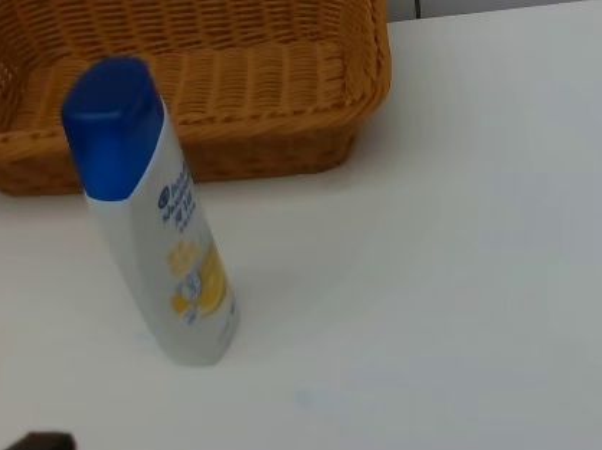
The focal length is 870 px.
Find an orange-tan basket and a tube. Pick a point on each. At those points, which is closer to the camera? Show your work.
Orange-tan basket: pixel (170, 56), depth ≈ 68.7 cm
Tube: pixel (156, 229), depth ≈ 39.2 cm
Compare the depths: 39.2 < 68.7
Closer to the camera: tube
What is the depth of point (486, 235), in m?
0.529
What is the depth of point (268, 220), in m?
0.554
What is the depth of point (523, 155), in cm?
57.7
